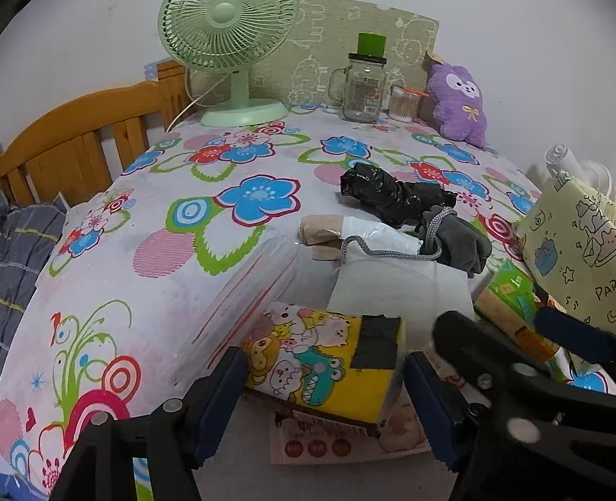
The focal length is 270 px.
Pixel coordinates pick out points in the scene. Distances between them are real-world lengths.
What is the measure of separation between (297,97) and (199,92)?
0.238 m

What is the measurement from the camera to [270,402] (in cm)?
10.5

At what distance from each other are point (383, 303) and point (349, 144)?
0.304m

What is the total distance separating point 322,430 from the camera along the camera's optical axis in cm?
10.3

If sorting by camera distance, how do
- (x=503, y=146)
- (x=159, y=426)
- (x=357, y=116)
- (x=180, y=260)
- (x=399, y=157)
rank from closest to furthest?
(x=159, y=426)
(x=180, y=260)
(x=399, y=157)
(x=357, y=116)
(x=503, y=146)

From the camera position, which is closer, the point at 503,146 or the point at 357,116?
the point at 357,116

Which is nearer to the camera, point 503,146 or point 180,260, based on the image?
point 180,260

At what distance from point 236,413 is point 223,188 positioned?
0.218m

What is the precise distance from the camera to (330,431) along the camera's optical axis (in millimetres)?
102

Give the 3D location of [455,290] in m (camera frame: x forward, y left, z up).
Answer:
(0.148, -0.090, -0.023)

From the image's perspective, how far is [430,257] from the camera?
0.171 meters

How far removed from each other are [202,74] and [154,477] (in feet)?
2.286

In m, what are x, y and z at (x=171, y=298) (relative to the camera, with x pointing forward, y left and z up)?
(0.166, 0.092, -0.030)

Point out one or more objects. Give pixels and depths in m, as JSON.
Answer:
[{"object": "yellow cartoon tissue pack", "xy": [322, 366], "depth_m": 0.102}, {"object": "pink wipes pack", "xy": [344, 446], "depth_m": 0.097}]

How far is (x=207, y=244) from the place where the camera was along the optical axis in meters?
0.205

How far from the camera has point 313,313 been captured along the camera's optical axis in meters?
0.124

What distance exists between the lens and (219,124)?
1.439 feet

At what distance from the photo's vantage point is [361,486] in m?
0.088
